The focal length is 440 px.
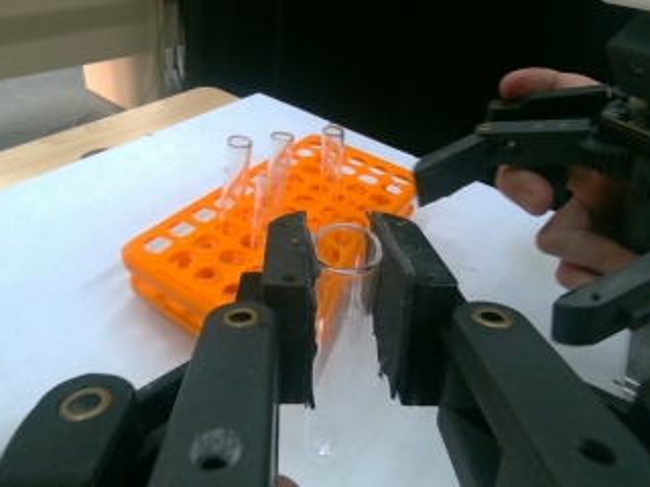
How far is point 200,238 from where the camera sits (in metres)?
0.293

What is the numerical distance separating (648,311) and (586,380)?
192 millimetres

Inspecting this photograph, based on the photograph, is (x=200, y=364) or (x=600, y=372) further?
(x=600, y=372)

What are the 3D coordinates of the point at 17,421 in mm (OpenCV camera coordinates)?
(-166, 96, 224)

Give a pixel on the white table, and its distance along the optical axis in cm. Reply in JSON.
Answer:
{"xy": [17, 295], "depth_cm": 28.6}

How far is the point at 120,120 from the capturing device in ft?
1.780

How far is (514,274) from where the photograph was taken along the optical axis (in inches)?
15.50

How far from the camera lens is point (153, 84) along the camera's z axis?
172.7 centimetres

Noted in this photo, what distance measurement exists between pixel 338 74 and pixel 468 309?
1281 mm

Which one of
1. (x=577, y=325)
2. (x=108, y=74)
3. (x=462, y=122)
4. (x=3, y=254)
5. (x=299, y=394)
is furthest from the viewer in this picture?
(x=108, y=74)

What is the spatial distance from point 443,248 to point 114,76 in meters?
1.942

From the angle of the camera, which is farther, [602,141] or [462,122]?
[462,122]

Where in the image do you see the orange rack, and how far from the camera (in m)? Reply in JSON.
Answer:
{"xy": [210, 252], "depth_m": 0.283}

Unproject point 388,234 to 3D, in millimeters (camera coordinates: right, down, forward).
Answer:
(14, -2, 97)

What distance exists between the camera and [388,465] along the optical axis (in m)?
0.245

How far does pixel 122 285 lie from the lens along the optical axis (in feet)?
1.019

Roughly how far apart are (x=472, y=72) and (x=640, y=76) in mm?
924

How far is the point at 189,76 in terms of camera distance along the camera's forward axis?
55.39 inches

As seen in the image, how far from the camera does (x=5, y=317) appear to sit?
27.2cm

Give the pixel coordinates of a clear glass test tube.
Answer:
(338, 335)
